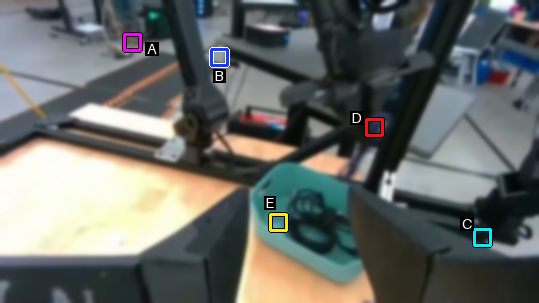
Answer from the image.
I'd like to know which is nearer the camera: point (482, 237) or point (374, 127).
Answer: point (374, 127)
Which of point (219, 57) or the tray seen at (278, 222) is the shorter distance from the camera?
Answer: the tray seen at (278, 222)
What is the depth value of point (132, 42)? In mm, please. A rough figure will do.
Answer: 3966 mm
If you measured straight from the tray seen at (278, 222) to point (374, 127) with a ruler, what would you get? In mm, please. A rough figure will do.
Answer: 245 mm
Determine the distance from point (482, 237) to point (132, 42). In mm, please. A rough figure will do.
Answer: 4602 mm
